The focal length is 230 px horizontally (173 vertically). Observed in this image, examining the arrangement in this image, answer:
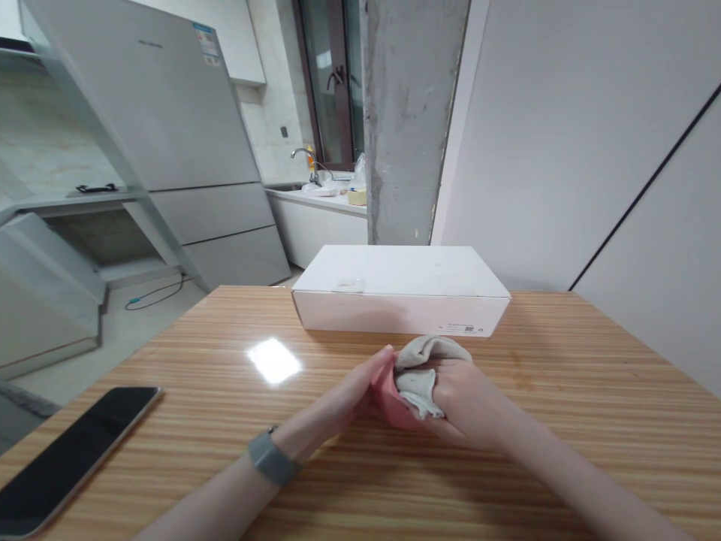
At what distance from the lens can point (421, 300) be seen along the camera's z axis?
0.358 m

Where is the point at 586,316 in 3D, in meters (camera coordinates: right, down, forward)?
(0.456, 0.123, 0.454)

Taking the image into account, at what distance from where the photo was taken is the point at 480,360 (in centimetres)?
37.5

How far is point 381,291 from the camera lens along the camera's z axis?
36.8cm

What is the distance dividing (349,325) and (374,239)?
0.545 meters

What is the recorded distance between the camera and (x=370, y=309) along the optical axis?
15.35 inches

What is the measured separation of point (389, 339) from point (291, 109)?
2273 mm

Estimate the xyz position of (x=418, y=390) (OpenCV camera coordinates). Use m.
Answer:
(0.057, 0.155, 0.227)

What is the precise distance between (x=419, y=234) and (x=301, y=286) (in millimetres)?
459

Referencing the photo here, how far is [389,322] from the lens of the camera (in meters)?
0.411

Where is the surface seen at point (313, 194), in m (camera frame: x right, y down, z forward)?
(-0.246, -0.539, 1.259)

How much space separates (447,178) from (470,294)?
465mm

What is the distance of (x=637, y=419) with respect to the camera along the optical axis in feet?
0.939

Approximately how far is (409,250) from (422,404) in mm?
380

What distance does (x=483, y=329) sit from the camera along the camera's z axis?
40.3cm

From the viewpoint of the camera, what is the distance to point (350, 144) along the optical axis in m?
1.607

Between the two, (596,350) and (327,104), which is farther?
(327,104)

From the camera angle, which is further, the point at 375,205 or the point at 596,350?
the point at 375,205

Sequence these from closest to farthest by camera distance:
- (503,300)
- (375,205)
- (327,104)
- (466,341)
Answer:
(503,300) < (466,341) < (375,205) < (327,104)

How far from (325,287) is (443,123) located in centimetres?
52.8

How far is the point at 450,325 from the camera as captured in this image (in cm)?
40.2

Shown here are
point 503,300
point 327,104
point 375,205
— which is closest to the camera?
point 503,300
